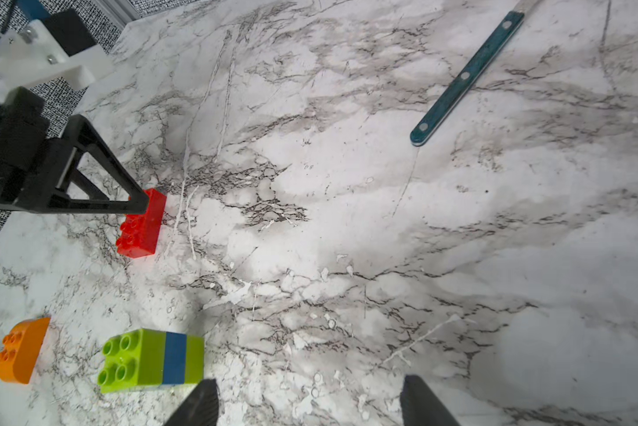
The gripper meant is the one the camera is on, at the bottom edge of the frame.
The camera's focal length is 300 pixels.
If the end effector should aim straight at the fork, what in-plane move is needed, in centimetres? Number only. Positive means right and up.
[10.0, 7.0]
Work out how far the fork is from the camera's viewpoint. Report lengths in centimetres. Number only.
21.8
